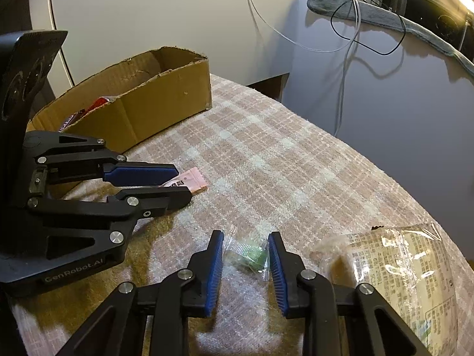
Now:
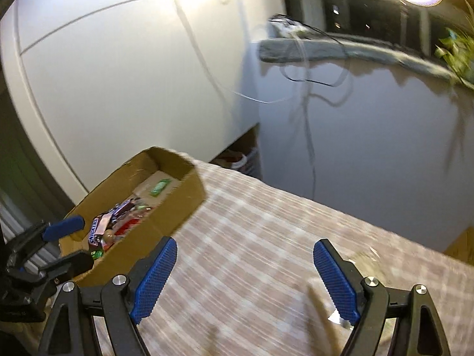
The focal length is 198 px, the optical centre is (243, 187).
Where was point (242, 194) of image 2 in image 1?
[258, 111]
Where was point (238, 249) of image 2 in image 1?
[234, 174]
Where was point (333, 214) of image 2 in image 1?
[374, 170]
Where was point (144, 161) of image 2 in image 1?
[148, 63]
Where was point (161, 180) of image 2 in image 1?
hidden
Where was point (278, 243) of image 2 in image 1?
[297, 181]
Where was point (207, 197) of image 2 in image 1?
[211, 107]
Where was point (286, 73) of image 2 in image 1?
[334, 27]
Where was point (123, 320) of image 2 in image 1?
on the gripper
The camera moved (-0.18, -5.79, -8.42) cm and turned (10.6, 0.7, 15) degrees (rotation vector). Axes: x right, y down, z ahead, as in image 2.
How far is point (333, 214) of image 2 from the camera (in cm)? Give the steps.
Same point in image 1: (374, 170)
Lens distortion: too large to triangulate
Estimated depth ≈ 25.5 cm
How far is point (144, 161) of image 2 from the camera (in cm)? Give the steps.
Same point in image 1: (148, 63)
Lens distortion: too large to triangulate
Estimated depth ≈ 36.5 cm
